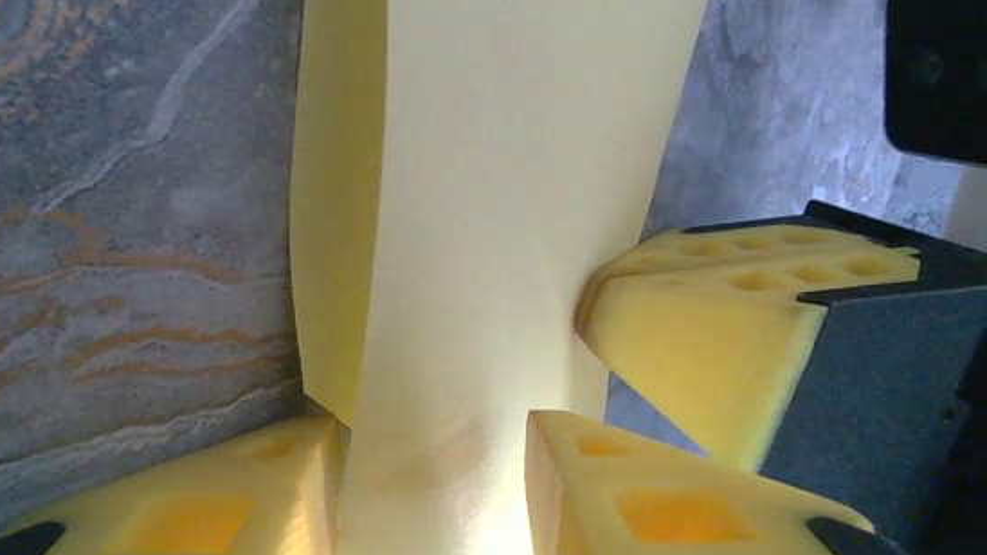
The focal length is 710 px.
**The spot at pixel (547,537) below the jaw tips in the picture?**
yes

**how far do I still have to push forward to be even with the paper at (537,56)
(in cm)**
3.6 centimetres

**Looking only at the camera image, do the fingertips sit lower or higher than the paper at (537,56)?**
lower

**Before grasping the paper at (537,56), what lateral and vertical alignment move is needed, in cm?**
1.6 centimetres right / 4.3 centimetres up

